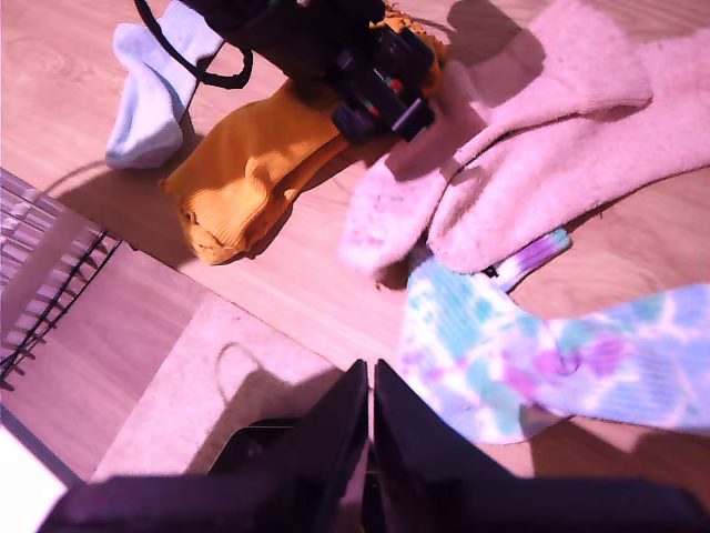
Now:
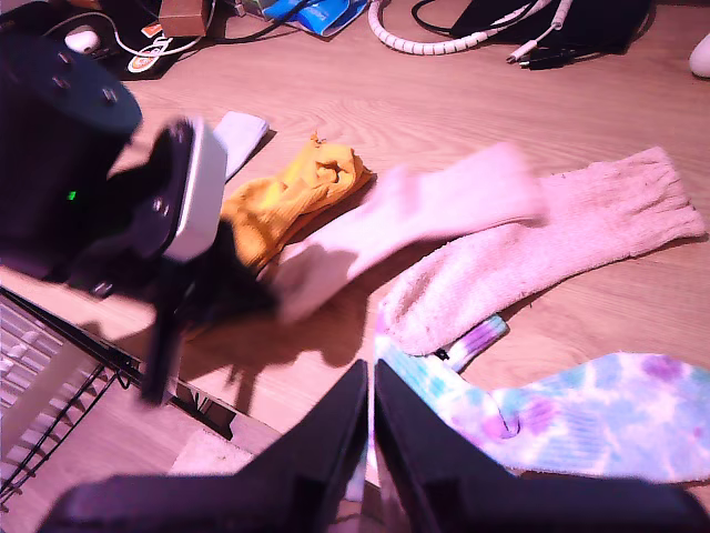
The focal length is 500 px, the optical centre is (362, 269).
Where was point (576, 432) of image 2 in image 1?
[649, 379]
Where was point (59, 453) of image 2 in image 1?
[76, 308]
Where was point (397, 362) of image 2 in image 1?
[438, 280]
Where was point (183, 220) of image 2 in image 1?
moved
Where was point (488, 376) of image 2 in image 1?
[542, 299]
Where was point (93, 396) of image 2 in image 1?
[104, 254]
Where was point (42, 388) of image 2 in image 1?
[52, 245]
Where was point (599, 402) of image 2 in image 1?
[676, 341]
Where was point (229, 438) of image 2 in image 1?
hidden
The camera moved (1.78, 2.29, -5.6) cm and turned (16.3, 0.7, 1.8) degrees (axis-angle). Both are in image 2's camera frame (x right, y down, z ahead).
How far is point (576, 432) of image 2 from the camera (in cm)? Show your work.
In image 1: (649, 379)
Lens distortion: small
With the camera's turn undone = (649, 379) rotated by (-16.3, -0.7, -1.8) degrees = (678, 531)
Parallax in x = 678 - 576 = 102 px
Pixels from centre = 678 - 362 = 316 px
Depth = (focal length * move right - pixels from centre * move ahead) / parallax = (500 * 1.78 - 316 * (-5.6)) / 102 = (890 - (-1769.6)) / 102 = 2659.6 / 102 = 26.1 cm
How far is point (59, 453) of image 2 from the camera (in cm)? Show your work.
In image 1: (76, 308)
Lens distortion: small
With the camera's turn undone = (76, 308) rotated by (-16.3, -0.7, -1.8) degrees = (51, 470)
Parallax in y = 470 - 453 = 17 px
Pixels from centre = 470 - 269 = 201 px
Depth = (focal length * move down - pixels from centre * move ahead) / parallax = (500 * 2.29 - 201 * (-5.6)) / 17 = (1145 - (-1125.6)) / 17 = 2270.6 / 17 = 133.6 cm
